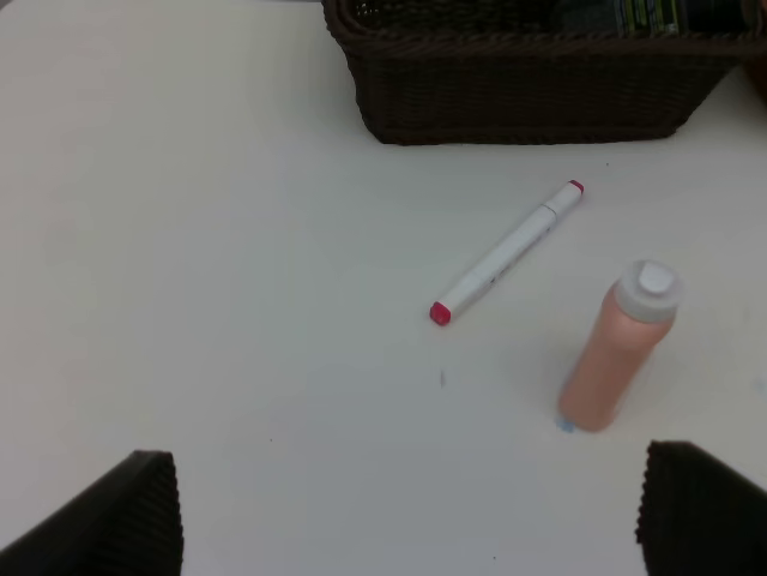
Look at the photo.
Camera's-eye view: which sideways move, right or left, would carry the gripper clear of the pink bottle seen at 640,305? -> Left
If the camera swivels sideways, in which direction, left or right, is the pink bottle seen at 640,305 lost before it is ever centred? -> Left
